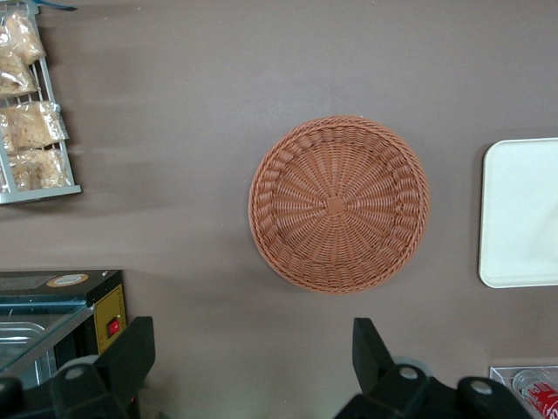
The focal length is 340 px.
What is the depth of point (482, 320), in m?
0.635
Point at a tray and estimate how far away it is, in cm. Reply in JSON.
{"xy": [523, 215], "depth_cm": 60.2}
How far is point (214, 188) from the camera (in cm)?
60.3
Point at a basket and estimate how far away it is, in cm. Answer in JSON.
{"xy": [339, 203], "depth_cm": 59.5}
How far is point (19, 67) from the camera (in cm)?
53.3
